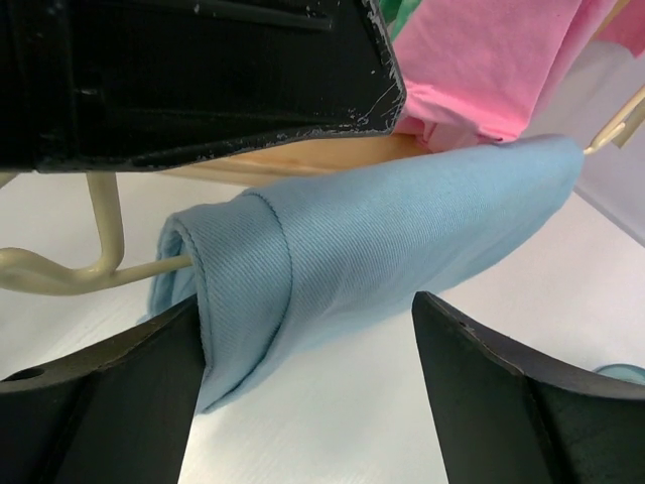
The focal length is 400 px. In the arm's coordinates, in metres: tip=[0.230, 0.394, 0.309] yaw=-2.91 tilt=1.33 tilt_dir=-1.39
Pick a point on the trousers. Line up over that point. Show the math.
Trousers: at (383, 242)
Where the gripper would land: (312, 298)
Offset right in the image ~ 0.027 m
Offset up in the image ~ 0.022 m
Image right, in the arm's axes = (cos(yaw), sin(yaw)) = (cos(-2.91), sin(-2.91)) = (-0.973, -0.230)
Image up, in the arm's axes = (-sin(yaw), cos(yaw)) = (0.230, -0.973)
Move = offset right * image right + offset up * image up = 0.027 * (-0.973, -0.230) + 0.022 * (0.230, -0.973) = (-0.021, -0.028) m
New position = tip + move = (0.230, 0.394) + (-0.021, -0.028) = (0.209, 0.366) m
Length of the move = sqrt((-0.021)**2 + (-0.028)**2) = 0.035 m
Already lined up (within 0.02 m)? 0.035 >= 0.02, so no
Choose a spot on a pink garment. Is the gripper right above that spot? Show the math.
Pink garment: at (484, 70)
Where the gripper would land: (312, 298)
Offset right in the image ~ 0.089 m
Offset up in the image ~ 0.129 m
Image right, in the arm's axes = (cos(yaw), sin(yaw)) = (cos(-2.91), sin(-2.91)) = (-0.973, -0.230)
Image up, in the arm's axes = (-sin(yaw), cos(yaw)) = (0.230, -0.973)
Move = offset right * image right + offset up * image up = 0.089 * (-0.973, -0.230) + 0.129 * (0.230, -0.973) = (-0.057, -0.146) m
New position = tip + move = (0.230, 0.394) + (-0.057, -0.146) = (0.173, 0.248) m
Length of the move = sqrt((-0.057)**2 + (-0.146)**2) = 0.157 m
Lined up (within 0.02 m)? 0.157 >= 0.02, so no
